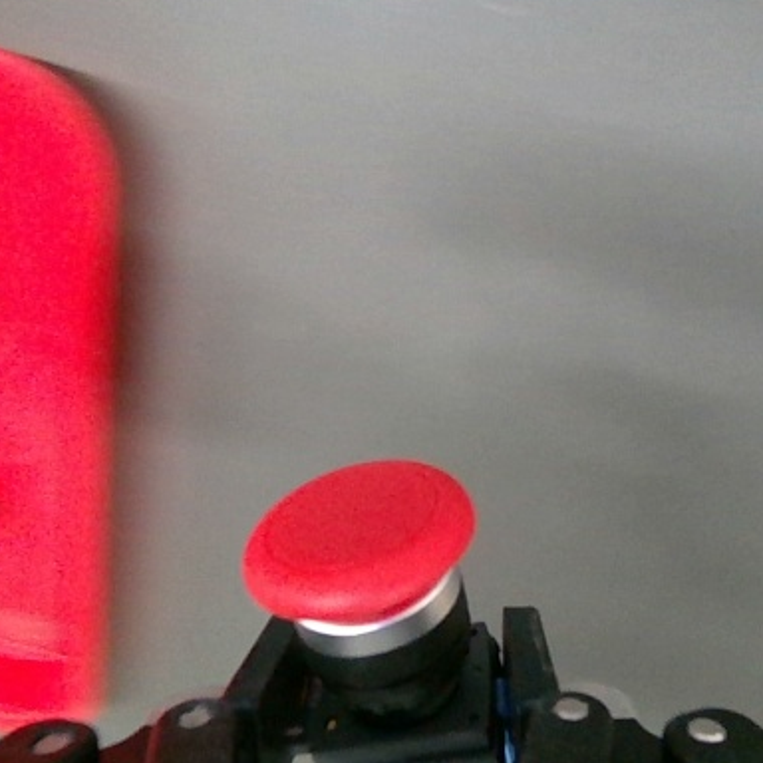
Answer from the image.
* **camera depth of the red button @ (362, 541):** 129 mm.
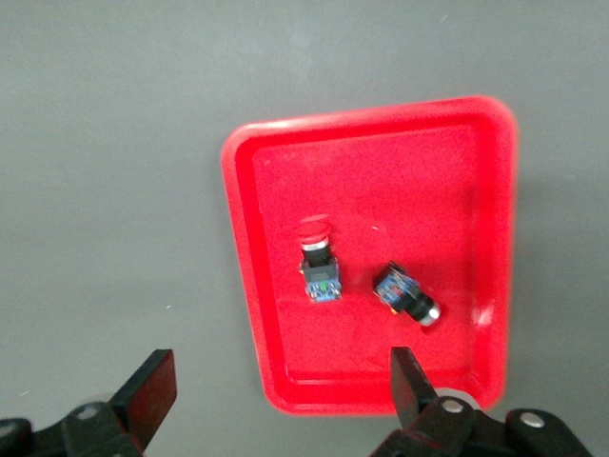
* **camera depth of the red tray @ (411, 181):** 360 mm.
